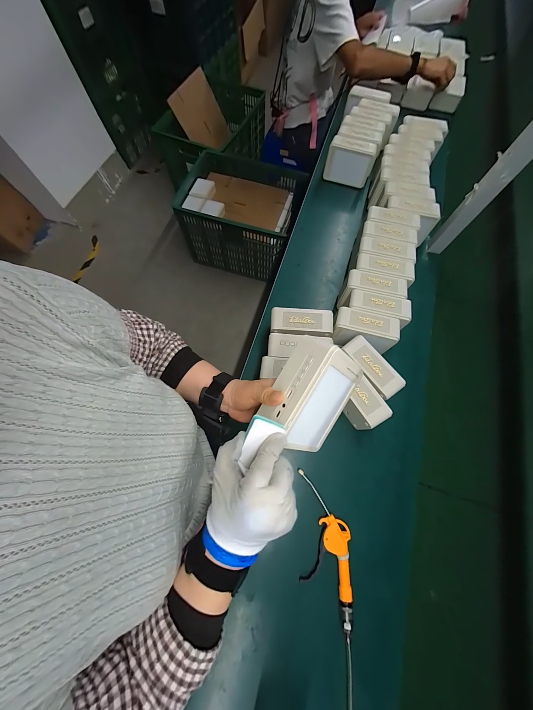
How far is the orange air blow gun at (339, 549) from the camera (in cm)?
46.7
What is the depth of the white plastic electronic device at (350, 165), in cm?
77.6
